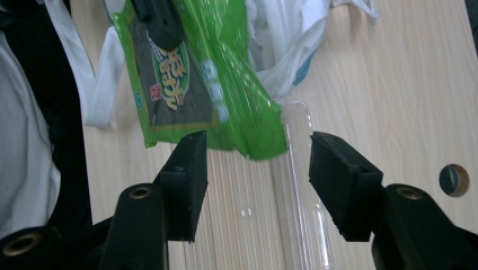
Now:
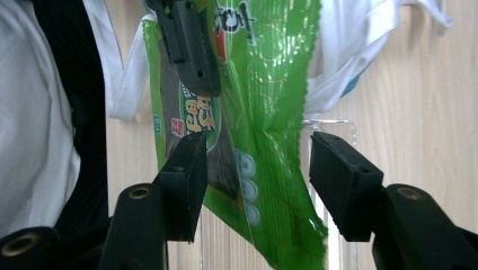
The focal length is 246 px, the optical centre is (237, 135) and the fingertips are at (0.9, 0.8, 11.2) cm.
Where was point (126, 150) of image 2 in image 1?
[105, 156]
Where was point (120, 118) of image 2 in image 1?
[96, 126]
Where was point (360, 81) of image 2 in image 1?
[312, 70]
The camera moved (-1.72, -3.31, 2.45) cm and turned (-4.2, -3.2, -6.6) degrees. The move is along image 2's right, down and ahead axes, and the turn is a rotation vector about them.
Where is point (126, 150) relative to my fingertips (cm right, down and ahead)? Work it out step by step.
Same point in image 1: (105, 156)
Lens distortion: small
With the camera's turn undone = (105, 156) rotated by (4.2, 3.2, 6.6) degrees = (122, 124)
Disparity in y = 124 - 150 = -26 px
Pixels from centre = 124 - 135 = -11 px
Depth = (focal length * move down - pixels from centre * move ahead) / disparity = (246 * (-3.31) - (-11) * 2.45) / (-26) = (-814.26 - (-26.95)) / (-26) = -787.31 / (-26) = 30.3 cm
Right of the camera = (x - centre x) * depth / focal length = (126 - 237) * 30.3 / 246 = -13.7 cm
Down from the camera = (y - centre y) * depth / focal length = (150 - 135) * 30.3 / 246 = 1.8 cm
Offset = (right, down, depth) - fingertips = (-13.7, 1.8, 30.3) - (0.9, 0.8, 11.2) = (-14.6, 1.0, 19.1) cm
Would closing now pinch that exact spot? no
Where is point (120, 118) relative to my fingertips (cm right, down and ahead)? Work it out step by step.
Same point in image 1: (96, 126)
Lens distortion: small
With the camera's turn undone = (96, 126) rotated by (4.2, 3.2, 6.6) degrees = (116, 93)
Disparity in y = 93 - 118 = -25 px
Pixels from centre = 93 - 135 = -42 px
Depth = (focal length * move down - pixels from centre * move ahead) / disparity = (246 * (-3.31) - (-42) * 2.45) / (-25) = (-814.26 - (-102.9)) / (-25) = -711.36 / (-25) = 28.5 cm
Right of the camera: about -13.7 cm
Down from the camera: about -2.0 cm
Offset = (right, down, depth) - fingertips = (-13.7, -2.0, 28.5) - (0.9, 0.8, 11.2) = (-14.6, -2.8, 17.3) cm
Would closing now pinch that exact spot? no
